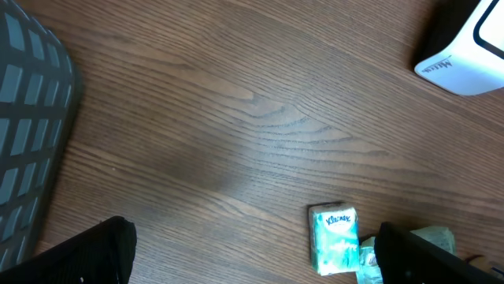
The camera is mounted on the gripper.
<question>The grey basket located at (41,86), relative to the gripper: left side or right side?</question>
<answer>left</answer>
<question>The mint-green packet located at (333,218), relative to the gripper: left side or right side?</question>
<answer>right</answer>
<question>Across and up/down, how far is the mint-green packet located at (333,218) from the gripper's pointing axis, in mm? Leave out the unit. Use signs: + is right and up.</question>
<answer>[91, -130]</answer>
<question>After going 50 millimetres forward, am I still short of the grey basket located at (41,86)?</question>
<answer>yes</answer>
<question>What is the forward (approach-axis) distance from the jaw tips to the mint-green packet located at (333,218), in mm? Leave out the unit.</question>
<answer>150</answer>
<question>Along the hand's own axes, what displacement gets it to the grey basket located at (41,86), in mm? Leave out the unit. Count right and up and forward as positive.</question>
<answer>[-154, 28, 113]</answer>
